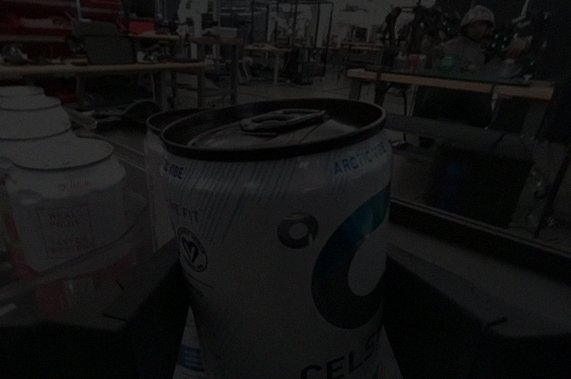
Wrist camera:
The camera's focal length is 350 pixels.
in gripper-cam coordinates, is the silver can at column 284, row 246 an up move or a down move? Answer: Up.
